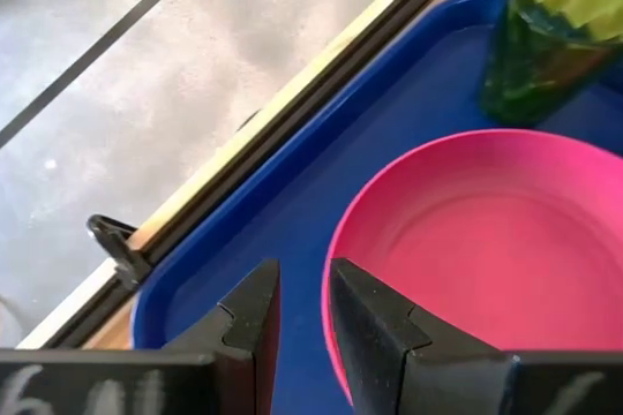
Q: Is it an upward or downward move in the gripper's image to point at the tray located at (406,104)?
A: up
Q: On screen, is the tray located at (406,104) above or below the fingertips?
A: Above.
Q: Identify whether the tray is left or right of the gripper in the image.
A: right
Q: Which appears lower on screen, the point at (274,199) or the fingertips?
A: The fingertips.
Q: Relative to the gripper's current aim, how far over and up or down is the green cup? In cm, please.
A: right by 16.2, then up by 6.8
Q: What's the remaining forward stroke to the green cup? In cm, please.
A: 15.4
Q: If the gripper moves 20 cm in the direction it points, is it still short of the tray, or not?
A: Yep.
